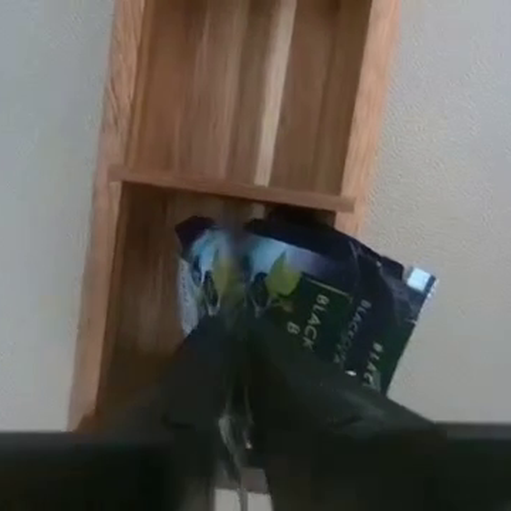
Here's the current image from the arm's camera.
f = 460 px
Question: how far till the fingertips are even with the brown three-compartment wooden tray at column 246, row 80
Use mm.
Answer: 84

Question: How far should the hand move laterally to line up with the brown three-compartment wooden tray? Use mm.
Answer: 9 right

Question: As viewed from the wrist camera, by how much is the brown three-compartment wooden tray above or below the gripper's line? Use mm.
Answer: 58 up

